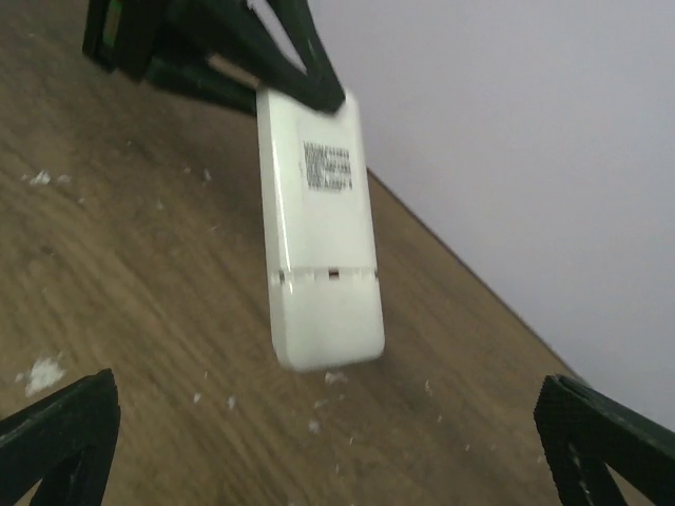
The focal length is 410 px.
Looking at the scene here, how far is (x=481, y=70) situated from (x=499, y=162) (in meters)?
0.11

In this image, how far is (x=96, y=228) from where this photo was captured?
312 mm

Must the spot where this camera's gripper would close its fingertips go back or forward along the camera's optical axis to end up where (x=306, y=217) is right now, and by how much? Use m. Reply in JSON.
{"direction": "forward", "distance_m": 0.083}

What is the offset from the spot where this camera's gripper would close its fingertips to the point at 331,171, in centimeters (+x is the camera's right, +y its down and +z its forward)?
(-0.3, -7.2, 9.5)

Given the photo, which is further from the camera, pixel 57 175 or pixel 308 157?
pixel 57 175

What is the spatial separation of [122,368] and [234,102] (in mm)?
181

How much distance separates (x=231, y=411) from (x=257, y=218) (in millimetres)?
194

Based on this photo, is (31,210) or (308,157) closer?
(308,157)

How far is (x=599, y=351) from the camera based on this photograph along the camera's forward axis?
20.73 inches

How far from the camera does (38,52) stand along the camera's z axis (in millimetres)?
402

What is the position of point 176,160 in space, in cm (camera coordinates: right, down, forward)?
(-15.6, -9.1, 40.3)

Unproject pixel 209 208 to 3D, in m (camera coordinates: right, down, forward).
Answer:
(-0.118, -0.042, 0.384)

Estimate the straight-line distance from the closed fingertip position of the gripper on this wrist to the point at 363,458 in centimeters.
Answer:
23.8

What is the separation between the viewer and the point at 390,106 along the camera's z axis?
0.57 metres

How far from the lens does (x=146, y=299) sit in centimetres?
29.6

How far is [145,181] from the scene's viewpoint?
1.199ft

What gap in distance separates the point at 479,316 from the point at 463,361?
3.34 inches

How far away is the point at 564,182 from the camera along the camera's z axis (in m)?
0.48

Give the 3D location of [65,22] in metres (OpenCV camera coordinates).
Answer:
(-0.301, -0.257, 0.455)

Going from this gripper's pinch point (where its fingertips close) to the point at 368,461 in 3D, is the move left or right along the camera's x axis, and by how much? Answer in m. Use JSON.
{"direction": "right", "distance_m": 0.023}

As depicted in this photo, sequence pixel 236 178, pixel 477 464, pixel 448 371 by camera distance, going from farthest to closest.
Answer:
pixel 236 178 > pixel 448 371 > pixel 477 464

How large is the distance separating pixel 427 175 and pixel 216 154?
29.0 centimetres

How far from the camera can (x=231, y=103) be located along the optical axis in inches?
7.56

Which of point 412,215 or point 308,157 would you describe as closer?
point 308,157

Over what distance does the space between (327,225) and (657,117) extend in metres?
0.42

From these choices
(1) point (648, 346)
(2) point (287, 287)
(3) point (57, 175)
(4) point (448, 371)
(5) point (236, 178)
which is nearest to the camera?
(2) point (287, 287)

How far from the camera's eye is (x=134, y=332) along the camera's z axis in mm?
276
